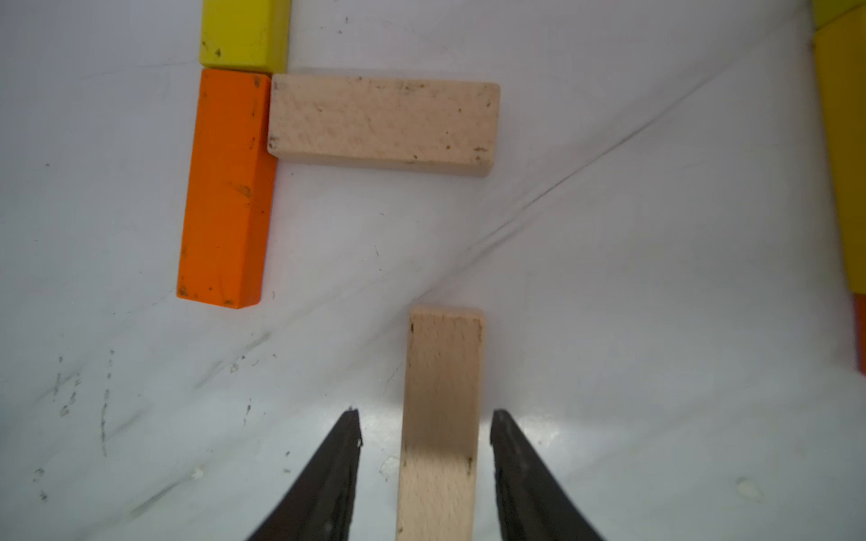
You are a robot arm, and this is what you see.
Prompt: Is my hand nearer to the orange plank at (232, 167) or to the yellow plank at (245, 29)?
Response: orange plank

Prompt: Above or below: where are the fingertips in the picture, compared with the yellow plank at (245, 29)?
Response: below

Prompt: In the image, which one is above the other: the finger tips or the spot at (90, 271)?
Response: the spot at (90, 271)

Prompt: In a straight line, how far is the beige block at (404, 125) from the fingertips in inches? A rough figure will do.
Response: 4

